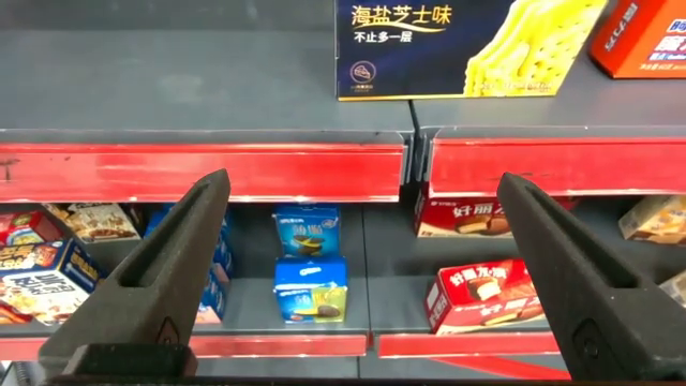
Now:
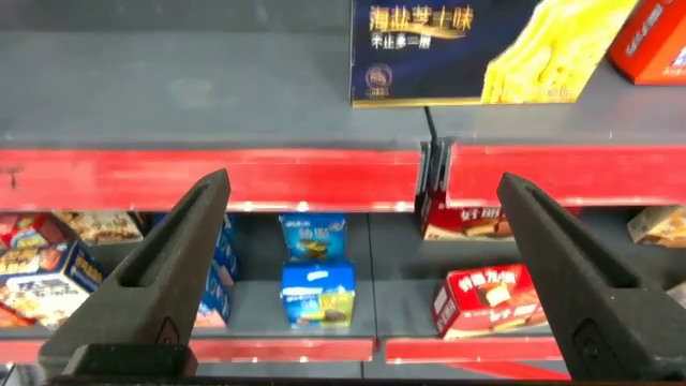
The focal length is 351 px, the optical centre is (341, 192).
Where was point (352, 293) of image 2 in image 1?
[344, 288]
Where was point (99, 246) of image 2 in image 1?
[95, 243]
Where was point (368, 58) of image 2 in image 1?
[351, 51]
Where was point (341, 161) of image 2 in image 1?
[326, 153]
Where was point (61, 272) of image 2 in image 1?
[57, 269]
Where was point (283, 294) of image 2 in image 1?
[276, 289]
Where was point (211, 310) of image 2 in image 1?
[206, 306]
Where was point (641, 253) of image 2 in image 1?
[632, 249]
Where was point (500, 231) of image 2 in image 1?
[492, 227]
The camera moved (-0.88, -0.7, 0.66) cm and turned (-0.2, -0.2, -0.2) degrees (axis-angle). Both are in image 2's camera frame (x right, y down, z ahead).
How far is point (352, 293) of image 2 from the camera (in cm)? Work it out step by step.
Match in image 1: (344, 288)
Lens distortion: small
Corrected for the turn = (344, 288) rotated by (0.2, 0.2, 0.2) degrees = (345, 287)
Parallax in x = 345 - 352 = -7 px, too small to triangulate
Depth by eye ~ 45.8 cm
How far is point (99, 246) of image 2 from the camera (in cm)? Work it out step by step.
Match in image 1: (95, 243)
Lens distortion: small
Corrected for the turn = (95, 243) rotated by (0.2, 0.2, 0.2) degrees = (97, 241)
Parallax in y = 241 - 246 = -5 px, too small to triangulate
Depth by eye ~ 62.6 cm
